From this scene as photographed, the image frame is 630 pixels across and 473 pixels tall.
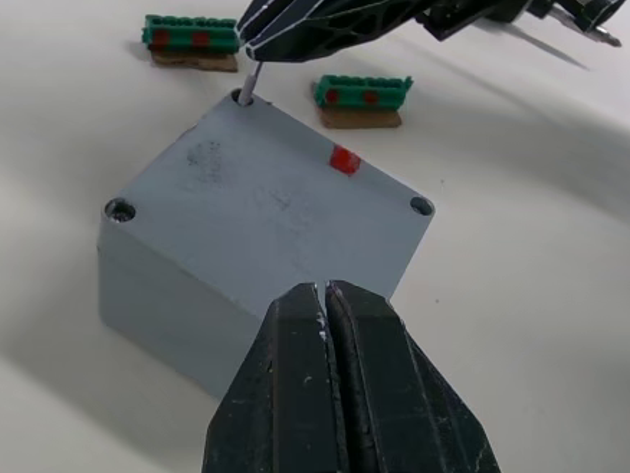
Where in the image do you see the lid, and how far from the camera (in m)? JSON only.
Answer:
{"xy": [269, 193], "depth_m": 0.152}

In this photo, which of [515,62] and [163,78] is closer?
[163,78]

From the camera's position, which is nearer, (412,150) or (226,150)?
(226,150)

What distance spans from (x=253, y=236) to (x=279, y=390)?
80mm

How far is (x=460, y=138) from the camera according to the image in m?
0.282

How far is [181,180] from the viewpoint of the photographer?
14.4 cm

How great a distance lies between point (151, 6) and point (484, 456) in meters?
0.266

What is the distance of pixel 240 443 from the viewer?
0.059 metres

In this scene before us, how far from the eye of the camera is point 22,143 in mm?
195

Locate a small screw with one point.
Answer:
(253,79)

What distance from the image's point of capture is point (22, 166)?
0.188 meters

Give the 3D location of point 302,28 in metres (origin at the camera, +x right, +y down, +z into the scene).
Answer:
(-0.004, -0.062, 0.169)

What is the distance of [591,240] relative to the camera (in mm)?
268

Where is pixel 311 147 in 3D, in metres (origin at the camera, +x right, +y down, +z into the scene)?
(-0.001, -0.026, 0.169)

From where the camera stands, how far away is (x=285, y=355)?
6.9cm

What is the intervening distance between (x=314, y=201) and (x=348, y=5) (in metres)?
0.058

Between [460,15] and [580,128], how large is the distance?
14.3cm

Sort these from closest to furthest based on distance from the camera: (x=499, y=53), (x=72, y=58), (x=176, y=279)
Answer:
1. (x=176, y=279)
2. (x=72, y=58)
3. (x=499, y=53)

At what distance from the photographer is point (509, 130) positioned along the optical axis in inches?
11.94
